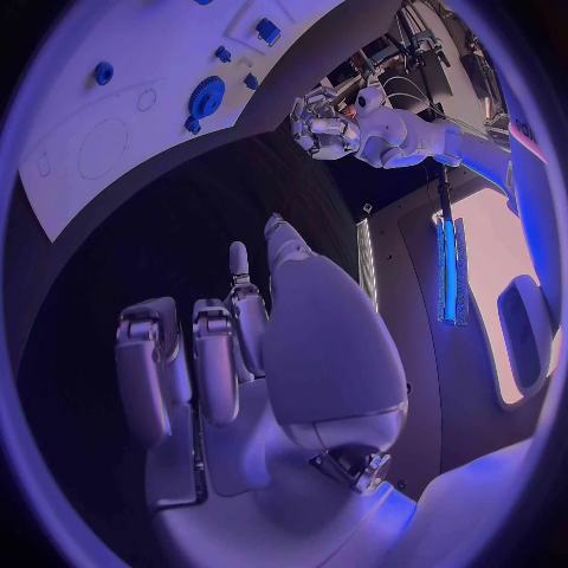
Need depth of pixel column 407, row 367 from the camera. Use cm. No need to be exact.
99 cm.
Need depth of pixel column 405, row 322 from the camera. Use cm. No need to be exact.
120 cm.
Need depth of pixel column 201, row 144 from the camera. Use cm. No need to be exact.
27 cm.
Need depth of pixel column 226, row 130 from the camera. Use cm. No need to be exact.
31 cm.
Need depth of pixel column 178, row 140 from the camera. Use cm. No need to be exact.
19 cm.
